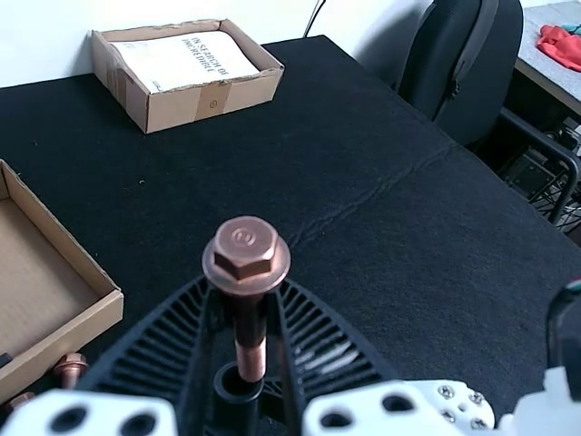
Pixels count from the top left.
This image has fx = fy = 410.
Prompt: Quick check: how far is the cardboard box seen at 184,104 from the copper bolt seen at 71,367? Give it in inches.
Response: approximately 10.8 in

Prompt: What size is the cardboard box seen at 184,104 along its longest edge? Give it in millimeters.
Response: approximately 208 mm

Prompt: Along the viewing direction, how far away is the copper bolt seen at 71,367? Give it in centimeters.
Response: approximately 26.9 cm

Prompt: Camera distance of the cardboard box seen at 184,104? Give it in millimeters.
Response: approximately 438 mm

